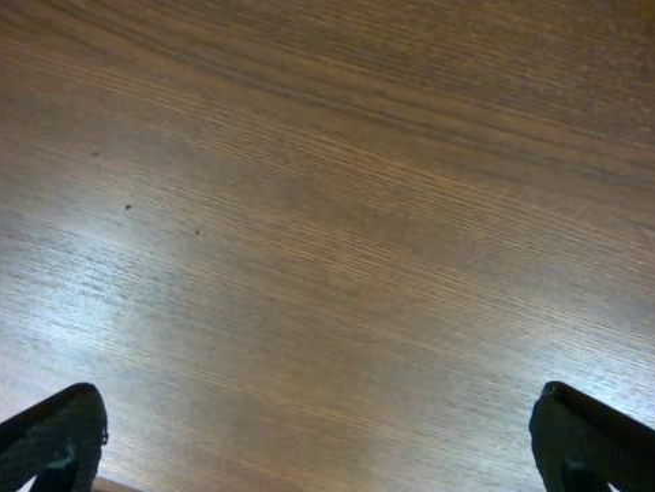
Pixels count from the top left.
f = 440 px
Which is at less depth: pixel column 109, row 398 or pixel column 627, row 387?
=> pixel column 627, row 387
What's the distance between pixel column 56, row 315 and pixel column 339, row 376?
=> about 7.2 inches
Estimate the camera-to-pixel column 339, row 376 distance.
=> about 10.5 inches
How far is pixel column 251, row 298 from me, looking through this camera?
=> about 10.1 inches
